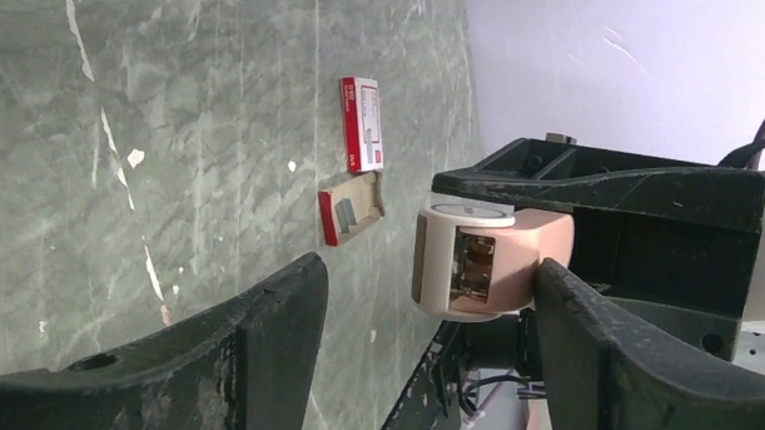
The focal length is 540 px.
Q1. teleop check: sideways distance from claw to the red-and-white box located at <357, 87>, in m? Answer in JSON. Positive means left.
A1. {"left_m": 0.063}

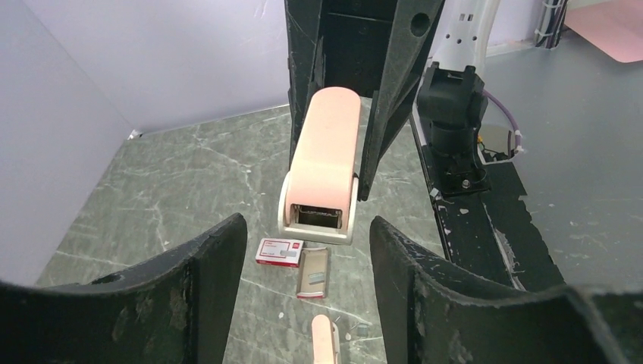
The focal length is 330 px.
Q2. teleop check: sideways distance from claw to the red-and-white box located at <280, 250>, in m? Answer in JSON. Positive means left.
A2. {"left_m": 0.055}

